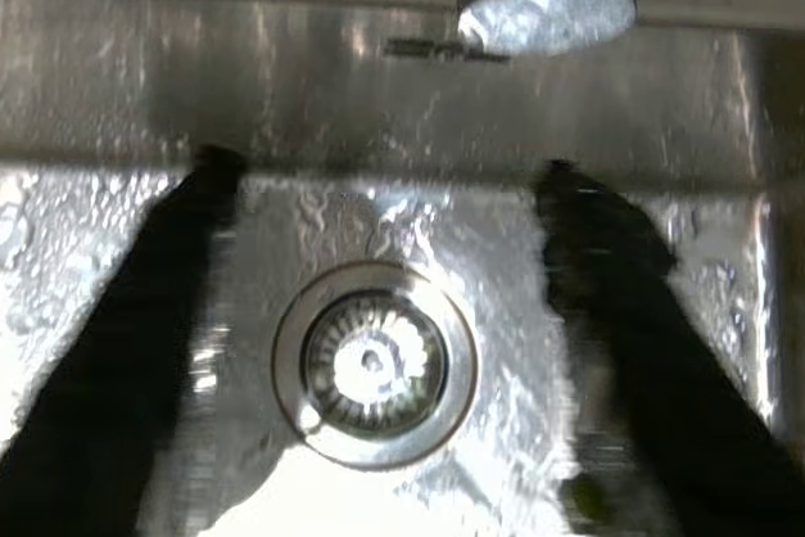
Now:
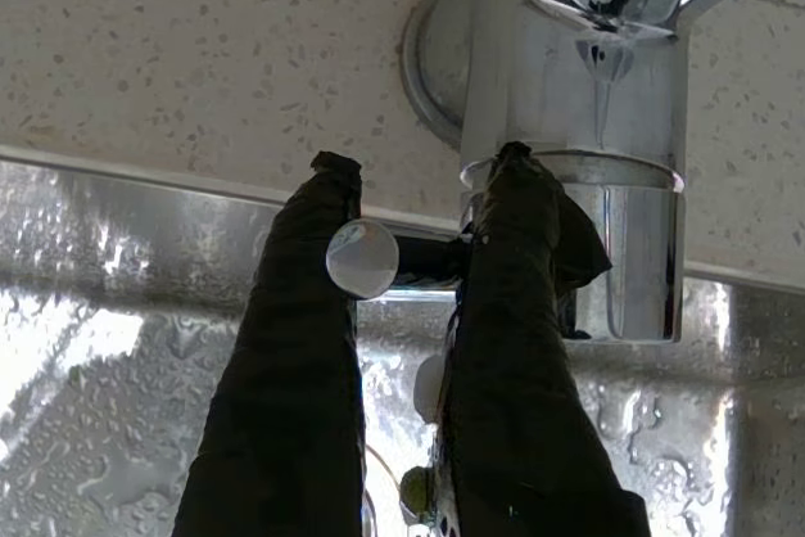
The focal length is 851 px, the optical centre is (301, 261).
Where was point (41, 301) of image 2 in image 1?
[125, 178]
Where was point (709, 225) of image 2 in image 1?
out of view
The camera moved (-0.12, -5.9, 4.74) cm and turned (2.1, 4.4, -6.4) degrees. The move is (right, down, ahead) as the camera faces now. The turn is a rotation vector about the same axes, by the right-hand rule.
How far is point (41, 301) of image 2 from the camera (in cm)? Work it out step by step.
Match in image 1: (125, 178)
Lens distortion: small
Corrected for the turn = (125, 178) rotated by (-2.1, -4.4, 6.4) degrees = (65, 185)
Parallax in y = 185 - 301 = -116 px
Pixels from centre = 185 - 261 = -76 px
Depth = (focal length * move down - pixels from centre * move ahead) / parallax = (851 * (-5.9) - (-76) * 4.74) / (-116) = (-5020.9 - (-360.24)) / (-116) = -4660.66 / (-116) = 40.2 cm
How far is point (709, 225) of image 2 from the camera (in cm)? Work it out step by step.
Match in image 1: out of view, so can't triangulate
Estimated depth: about 24.3 cm
